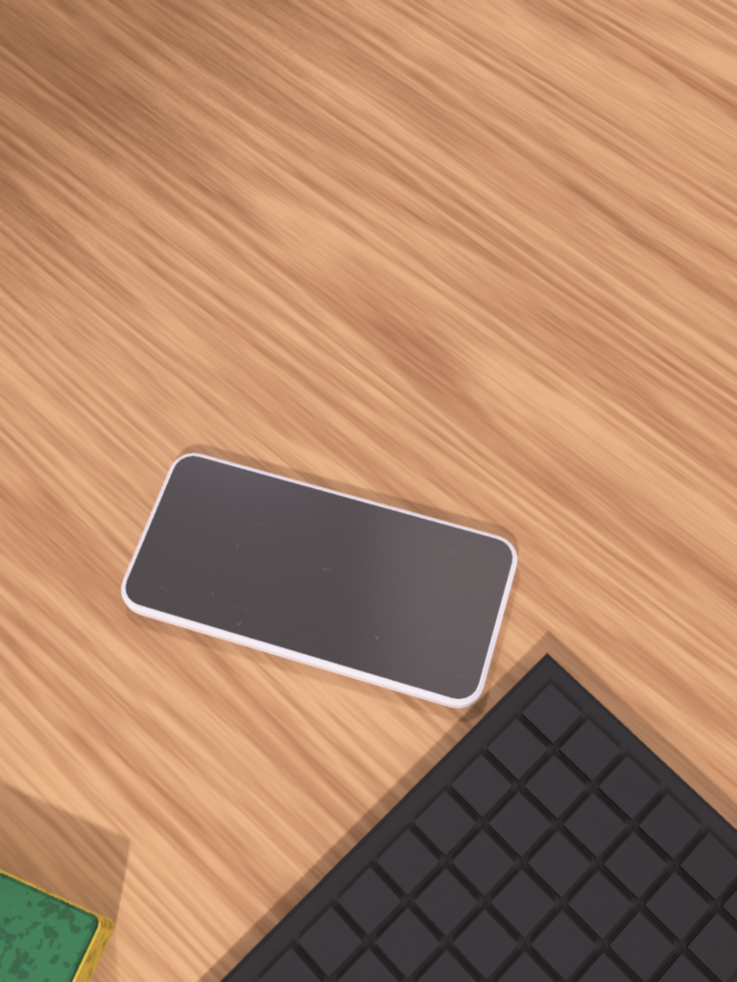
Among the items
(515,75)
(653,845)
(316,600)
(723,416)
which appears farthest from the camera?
(515,75)

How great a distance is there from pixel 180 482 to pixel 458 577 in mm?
122

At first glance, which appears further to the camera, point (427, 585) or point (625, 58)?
point (625, 58)

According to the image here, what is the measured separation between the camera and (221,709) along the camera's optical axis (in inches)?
17.46

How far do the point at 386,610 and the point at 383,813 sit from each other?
0.08 m

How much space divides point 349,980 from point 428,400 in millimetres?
237

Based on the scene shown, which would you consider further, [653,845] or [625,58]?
[625,58]

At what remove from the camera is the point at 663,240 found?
1.740 ft

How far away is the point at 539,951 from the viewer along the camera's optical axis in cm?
39.0

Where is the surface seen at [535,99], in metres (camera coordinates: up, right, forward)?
(0.196, 0.084, 0.566)

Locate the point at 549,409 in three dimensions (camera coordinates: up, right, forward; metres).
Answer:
(0.035, 0.079, 0.495)

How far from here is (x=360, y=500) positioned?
0.47m

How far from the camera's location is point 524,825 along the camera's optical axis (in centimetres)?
40.7

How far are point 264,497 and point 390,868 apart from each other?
15.7 cm

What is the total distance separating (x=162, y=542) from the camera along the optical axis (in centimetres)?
46.4

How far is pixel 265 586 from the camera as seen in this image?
455 mm

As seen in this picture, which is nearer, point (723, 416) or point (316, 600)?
point (316, 600)

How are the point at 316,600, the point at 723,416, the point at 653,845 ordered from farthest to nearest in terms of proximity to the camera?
1. the point at 723,416
2. the point at 316,600
3. the point at 653,845

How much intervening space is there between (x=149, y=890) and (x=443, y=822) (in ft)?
0.37

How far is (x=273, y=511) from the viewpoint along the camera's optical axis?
0.47 m

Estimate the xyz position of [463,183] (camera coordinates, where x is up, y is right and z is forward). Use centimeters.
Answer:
(14.8, 4.6, 54.6)

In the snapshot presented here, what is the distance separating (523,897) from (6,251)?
0.37 m

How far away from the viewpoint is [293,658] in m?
0.45
